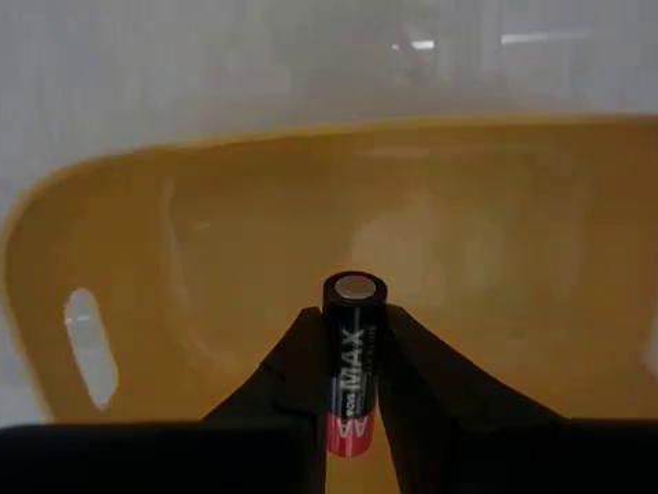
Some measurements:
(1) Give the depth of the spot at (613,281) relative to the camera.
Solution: 153 millimetres
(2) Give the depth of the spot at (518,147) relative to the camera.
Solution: 138 millimetres
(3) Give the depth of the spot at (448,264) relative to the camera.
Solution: 153 millimetres
